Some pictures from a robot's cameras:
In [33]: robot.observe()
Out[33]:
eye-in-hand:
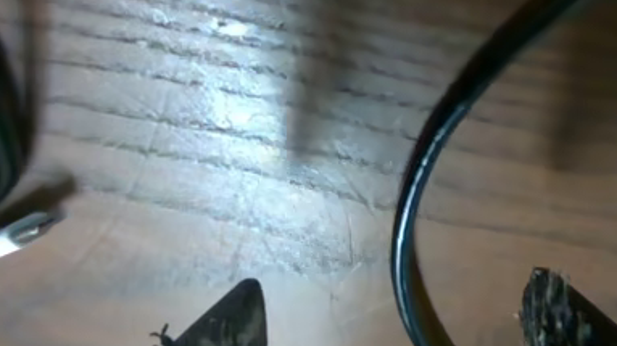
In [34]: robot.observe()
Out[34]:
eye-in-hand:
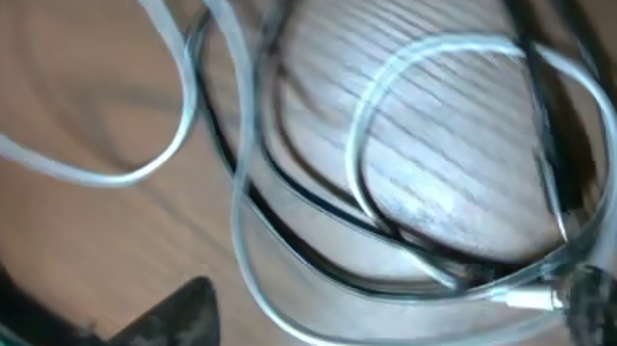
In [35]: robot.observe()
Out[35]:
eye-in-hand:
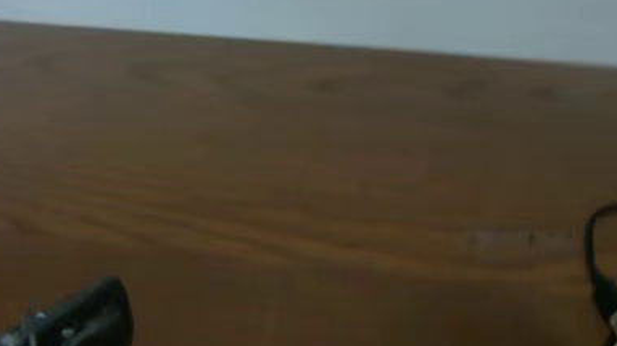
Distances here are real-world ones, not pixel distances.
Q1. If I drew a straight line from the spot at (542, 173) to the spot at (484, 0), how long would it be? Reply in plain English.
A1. Roughly 0.236 m in a straight line.

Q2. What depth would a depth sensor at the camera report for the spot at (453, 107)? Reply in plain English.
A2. It's about 0.487 m away.

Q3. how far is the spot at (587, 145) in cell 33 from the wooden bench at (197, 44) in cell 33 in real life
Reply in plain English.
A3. About 0.080 m.

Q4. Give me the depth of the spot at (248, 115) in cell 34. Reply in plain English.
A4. Around 0.208 m.

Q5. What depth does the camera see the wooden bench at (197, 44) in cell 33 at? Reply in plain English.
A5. Close to 0.098 m.

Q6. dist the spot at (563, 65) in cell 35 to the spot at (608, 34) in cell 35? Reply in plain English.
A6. My estimate is 0.057 m.

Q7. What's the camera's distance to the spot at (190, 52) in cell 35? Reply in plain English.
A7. Estimated at 0.610 m.

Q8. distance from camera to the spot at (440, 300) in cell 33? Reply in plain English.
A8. The spot at (440, 300) in cell 33 sits about 0.133 m away.

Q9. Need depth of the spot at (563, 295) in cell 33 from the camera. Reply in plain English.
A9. About 0.084 m.

